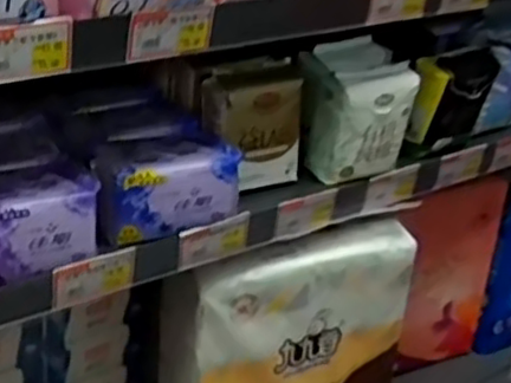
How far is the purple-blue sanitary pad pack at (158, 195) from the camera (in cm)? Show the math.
Opposite edges: (98, 198), (238, 178)
Actual span ≈ 12.6 cm
Apparent span = √((238 - 98)² + (198 - 178)²) = 141 px
Focal length ≈ 770 px
Depth = focal length × actual span / apparent span = 770 × 12.6 / 141 = 68.8 cm
